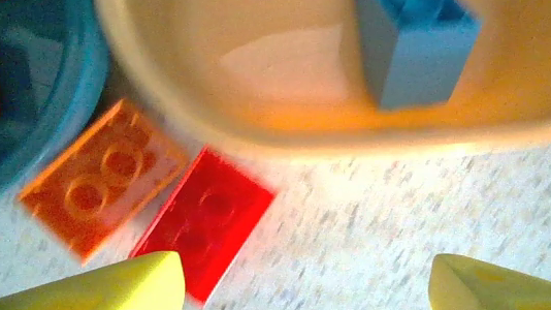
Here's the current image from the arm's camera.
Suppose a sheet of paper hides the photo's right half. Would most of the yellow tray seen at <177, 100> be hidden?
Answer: no
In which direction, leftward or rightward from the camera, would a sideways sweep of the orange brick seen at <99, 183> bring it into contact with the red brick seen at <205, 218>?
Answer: rightward
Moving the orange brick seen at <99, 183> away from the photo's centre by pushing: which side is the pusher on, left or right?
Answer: right
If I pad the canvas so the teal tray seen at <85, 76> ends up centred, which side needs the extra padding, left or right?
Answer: left
